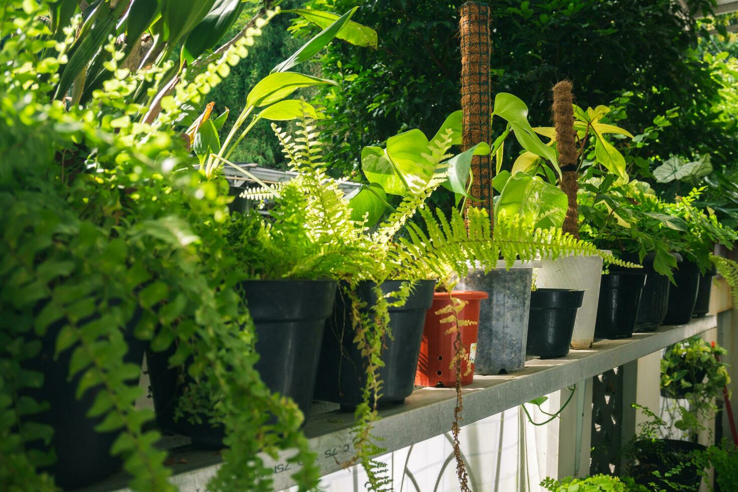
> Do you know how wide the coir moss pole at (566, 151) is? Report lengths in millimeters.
The coir moss pole at (566, 151): about 39 mm.
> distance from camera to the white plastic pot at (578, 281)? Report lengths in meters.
The camera is 1.801 m from the white plastic pot at (578, 281).
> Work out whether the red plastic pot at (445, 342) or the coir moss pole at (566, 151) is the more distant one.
The coir moss pole is the farther one.
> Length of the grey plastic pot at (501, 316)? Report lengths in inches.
Best guess, 7.3 in.
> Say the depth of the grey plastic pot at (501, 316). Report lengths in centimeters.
The depth is 149.4 cm.
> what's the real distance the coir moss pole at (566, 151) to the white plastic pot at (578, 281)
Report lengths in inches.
Looks like 12.0 in.
